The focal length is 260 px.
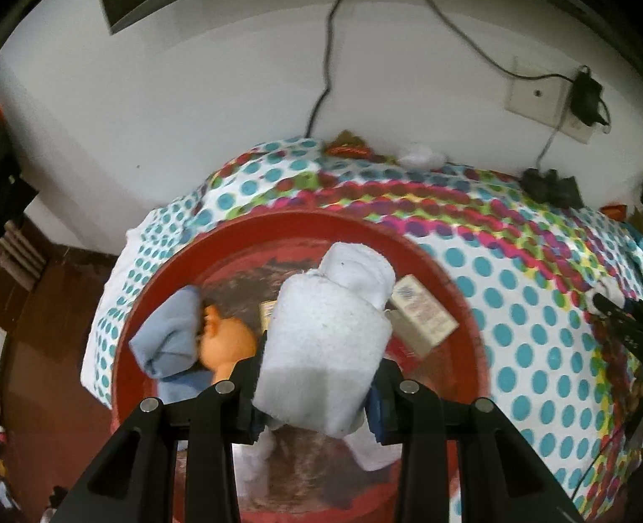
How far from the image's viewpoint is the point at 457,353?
18.8 cm

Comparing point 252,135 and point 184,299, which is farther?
point 252,135

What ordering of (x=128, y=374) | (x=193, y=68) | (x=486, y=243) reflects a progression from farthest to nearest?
(x=193, y=68)
(x=486, y=243)
(x=128, y=374)

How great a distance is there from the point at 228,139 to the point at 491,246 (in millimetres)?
449

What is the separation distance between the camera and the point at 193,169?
488 mm

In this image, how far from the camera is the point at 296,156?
0.345 m

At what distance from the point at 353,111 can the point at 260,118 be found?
0.152 meters

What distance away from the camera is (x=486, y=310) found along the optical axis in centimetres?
21.6

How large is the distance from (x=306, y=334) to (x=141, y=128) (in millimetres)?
581

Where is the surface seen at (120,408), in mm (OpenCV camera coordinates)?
(-185, 133, 154)

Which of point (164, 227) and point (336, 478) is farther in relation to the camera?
point (164, 227)

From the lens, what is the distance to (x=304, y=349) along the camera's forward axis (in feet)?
0.280

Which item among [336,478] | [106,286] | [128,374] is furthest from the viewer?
[106,286]

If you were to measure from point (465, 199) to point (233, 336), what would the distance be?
32.2cm

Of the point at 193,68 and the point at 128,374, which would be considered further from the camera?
the point at 193,68

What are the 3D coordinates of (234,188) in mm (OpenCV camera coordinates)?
(-116, -99, 323)

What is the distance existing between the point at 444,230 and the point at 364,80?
0.227 metres

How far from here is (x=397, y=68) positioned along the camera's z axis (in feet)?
0.847

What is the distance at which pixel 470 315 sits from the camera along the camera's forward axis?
18.0 cm

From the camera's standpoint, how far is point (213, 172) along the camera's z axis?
48.3cm

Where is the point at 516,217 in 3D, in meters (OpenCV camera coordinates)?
(0.271, -0.064, 0.280)

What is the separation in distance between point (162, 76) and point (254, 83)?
0.609 feet

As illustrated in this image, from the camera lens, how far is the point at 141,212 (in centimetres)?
67.2
